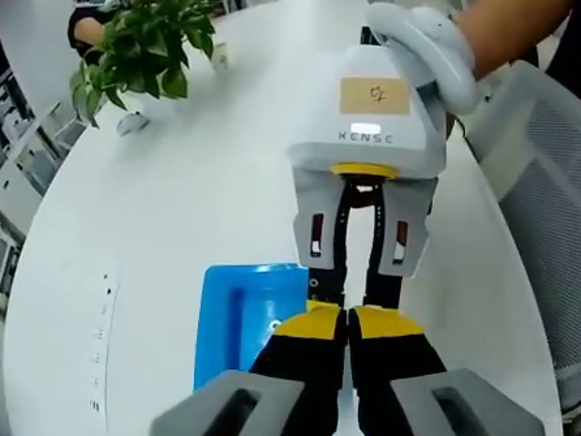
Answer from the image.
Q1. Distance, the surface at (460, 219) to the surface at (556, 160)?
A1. approx. 6.2 inches

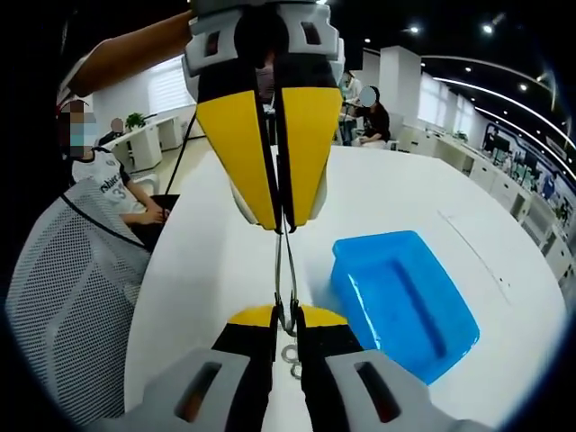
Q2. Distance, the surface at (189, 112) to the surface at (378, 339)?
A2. approx. 184.1 inches

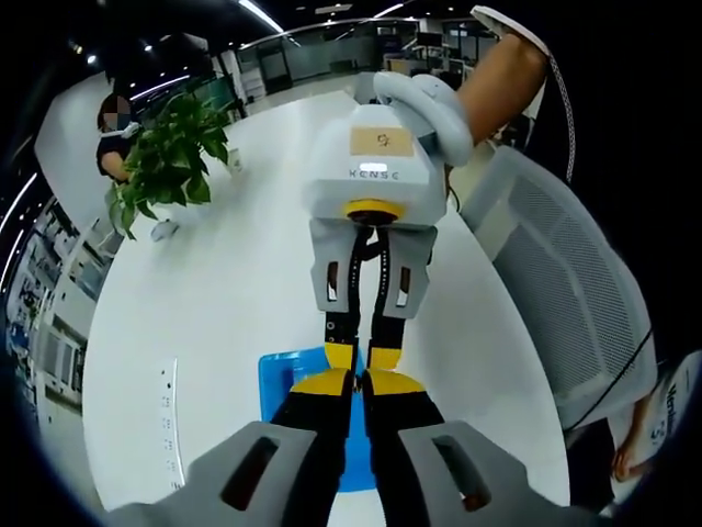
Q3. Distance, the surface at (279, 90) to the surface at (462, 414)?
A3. approx. 257.1 inches

